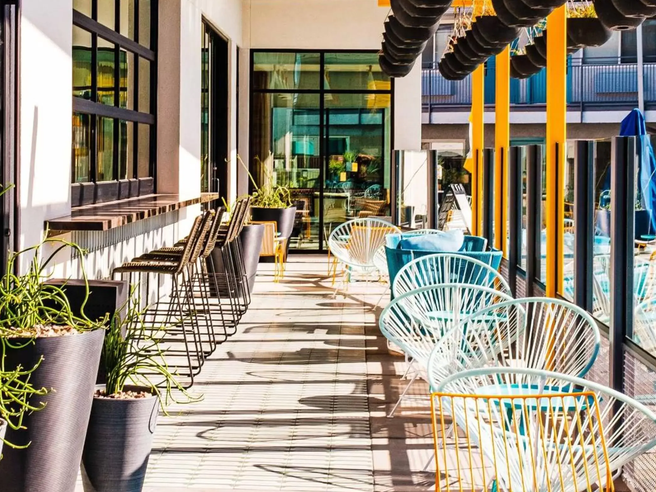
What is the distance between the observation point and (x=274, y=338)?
8.46m

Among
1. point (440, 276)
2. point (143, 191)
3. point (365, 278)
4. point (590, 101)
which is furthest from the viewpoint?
point (590, 101)

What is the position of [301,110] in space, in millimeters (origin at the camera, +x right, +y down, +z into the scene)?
(-368, -1896, 15686)

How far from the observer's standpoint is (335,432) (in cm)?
551

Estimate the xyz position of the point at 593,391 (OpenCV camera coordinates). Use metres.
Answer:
(0.79, 0.43, 3.29)

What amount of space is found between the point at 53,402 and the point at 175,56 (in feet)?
23.3

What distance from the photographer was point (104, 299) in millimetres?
5211

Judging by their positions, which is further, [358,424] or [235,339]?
[235,339]

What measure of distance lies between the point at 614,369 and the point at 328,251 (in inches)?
445

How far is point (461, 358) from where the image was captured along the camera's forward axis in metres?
5.23

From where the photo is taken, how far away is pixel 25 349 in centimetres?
366

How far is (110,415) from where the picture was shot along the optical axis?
4.11 m

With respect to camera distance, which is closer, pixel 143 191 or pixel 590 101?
pixel 143 191

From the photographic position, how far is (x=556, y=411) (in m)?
3.43

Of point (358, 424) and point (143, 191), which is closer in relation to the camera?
point (358, 424)

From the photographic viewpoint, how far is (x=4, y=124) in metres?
5.24

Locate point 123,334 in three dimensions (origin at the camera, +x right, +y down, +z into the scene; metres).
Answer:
(-1.25, 0.55, 6.89)

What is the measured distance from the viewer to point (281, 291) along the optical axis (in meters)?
11.7

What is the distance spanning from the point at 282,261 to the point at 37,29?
25.4 feet

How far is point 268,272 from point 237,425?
8257mm

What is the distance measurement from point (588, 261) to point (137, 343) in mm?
2824

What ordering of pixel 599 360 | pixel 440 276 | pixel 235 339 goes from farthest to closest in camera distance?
1. pixel 235 339
2. pixel 440 276
3. pixel 599 360

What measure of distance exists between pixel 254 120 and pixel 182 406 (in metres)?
9.98
